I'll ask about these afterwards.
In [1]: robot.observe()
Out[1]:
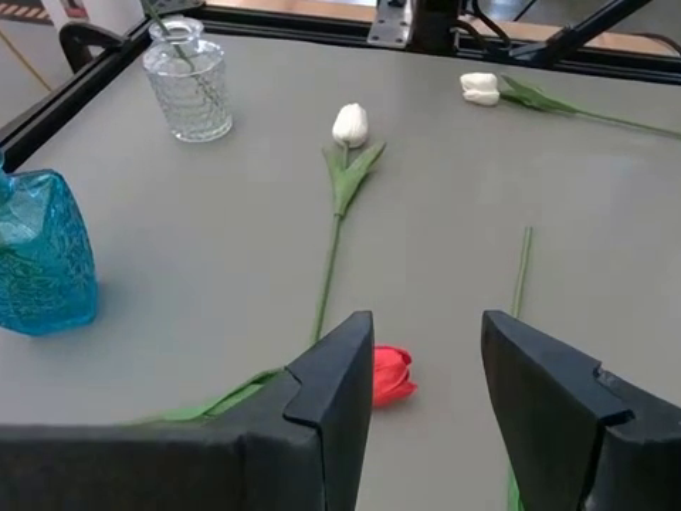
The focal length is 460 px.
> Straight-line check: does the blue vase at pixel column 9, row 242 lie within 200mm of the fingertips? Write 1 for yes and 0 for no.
0
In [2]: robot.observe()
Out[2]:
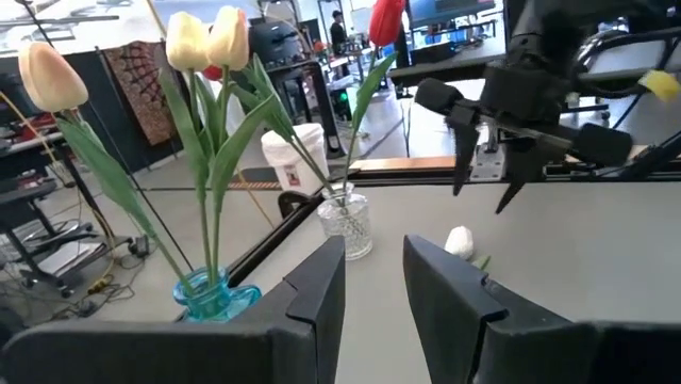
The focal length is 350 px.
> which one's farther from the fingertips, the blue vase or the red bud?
red bud
